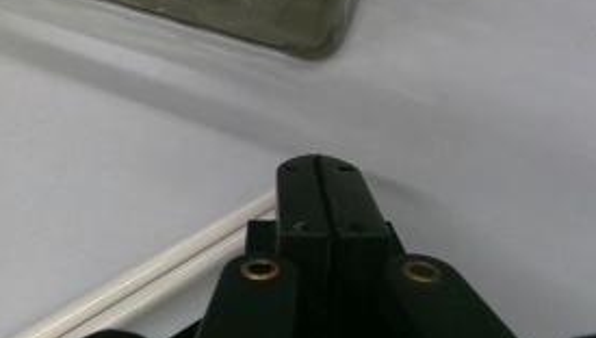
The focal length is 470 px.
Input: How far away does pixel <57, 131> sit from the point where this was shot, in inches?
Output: Approx. 5.1 inches.
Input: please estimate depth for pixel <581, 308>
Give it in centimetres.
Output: Approx. 10.7 centimetres.
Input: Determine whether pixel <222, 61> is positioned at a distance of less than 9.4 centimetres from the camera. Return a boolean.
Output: False
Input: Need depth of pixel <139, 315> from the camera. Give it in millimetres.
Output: Approx. 110 millimetres.
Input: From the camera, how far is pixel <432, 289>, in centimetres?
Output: Approx. 6.6 centimetres.
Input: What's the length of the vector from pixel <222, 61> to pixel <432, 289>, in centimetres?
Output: Approx. 9.5 centimetres.
